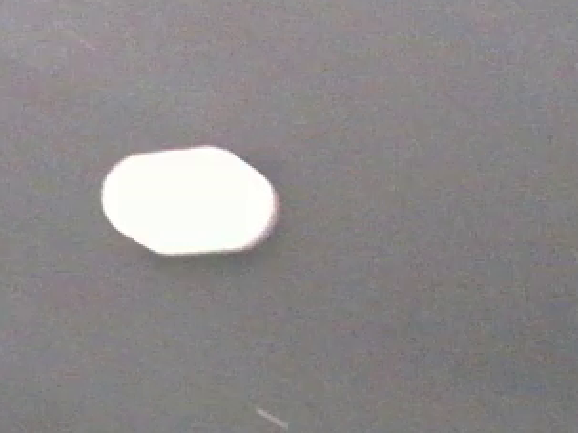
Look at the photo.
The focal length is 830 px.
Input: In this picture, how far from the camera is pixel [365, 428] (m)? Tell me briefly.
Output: The range from the camera to pixel [365, 428] is 0.327 m.
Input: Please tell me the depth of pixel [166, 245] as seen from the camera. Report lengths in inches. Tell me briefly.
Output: The z-distance from the camera to pixel [166, 245] is 14.9 in.
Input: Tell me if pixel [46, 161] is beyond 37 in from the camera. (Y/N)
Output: N
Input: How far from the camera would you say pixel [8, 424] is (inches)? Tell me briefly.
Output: The depth of pixel [8, 424] is 14.1 in.
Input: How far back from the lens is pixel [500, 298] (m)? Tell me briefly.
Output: In this image, the depth of pixel [500, 298] is roughly 0.344 m.
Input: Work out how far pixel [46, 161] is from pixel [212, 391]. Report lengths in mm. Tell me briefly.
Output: The direct distance between pixel [46, 161] and pixel [212, 391] works out to 164 mm.
